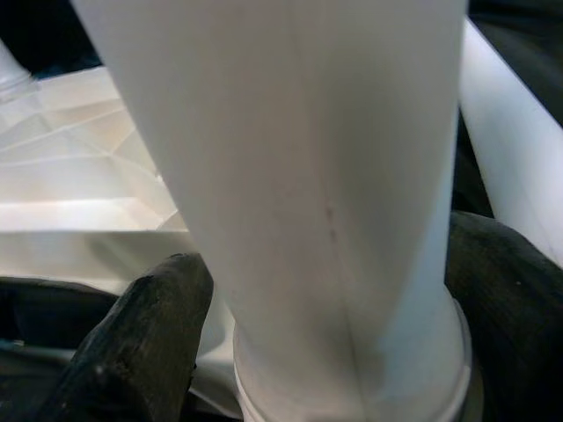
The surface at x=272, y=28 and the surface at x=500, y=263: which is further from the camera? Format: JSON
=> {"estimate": "surface at x=500, y=263"}
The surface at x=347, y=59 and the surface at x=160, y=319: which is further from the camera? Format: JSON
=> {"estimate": "surface at x=160, y=319"}
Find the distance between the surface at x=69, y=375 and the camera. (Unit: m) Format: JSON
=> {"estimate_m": 0.062}
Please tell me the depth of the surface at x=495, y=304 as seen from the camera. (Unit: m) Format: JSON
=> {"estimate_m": 0.063}
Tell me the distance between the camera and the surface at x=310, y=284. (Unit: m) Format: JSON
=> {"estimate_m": 0.055}
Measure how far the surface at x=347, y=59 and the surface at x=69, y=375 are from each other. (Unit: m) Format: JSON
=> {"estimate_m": 0.068}
